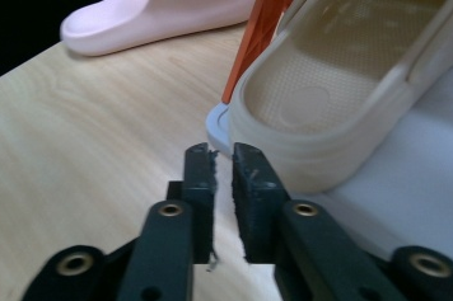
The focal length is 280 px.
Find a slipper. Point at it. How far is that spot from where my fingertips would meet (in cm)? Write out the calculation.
Where the fingertips would meet: at (221, 168), depth ≈ 11.2 cm
Slipper: at (358, 53), depth ≈ 19.6 cm
Forward = object depth - fingertip depth = 19.6 - 11.2 = 8.4 cm
Right of the fingertips ≈ 10.5 cm
Down from the fingertips ≈ -7.7 cm
Straight-line distance = sqrt(forward^2 + right^2 + down^2) = sqrt(8.4^2 + 10.5^2 + (-7.7)^2) = 15.5 cm
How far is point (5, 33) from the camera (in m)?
0.38
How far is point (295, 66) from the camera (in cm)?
19.0
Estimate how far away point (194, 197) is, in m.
0.08
